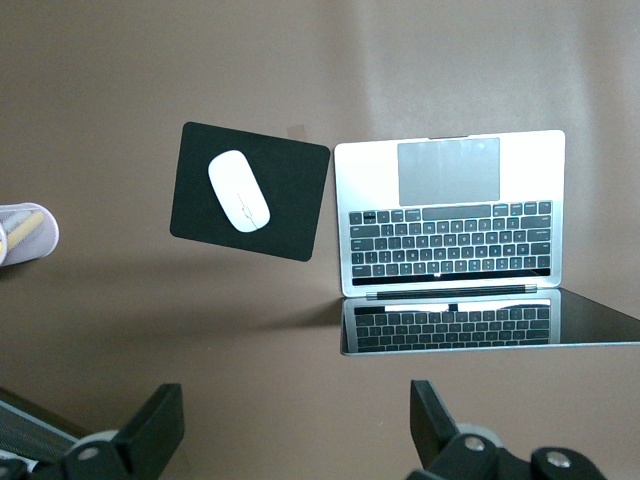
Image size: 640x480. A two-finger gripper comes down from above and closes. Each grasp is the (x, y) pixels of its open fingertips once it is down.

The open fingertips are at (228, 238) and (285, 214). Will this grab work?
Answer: No

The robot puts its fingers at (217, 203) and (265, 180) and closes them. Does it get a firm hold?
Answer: Yes

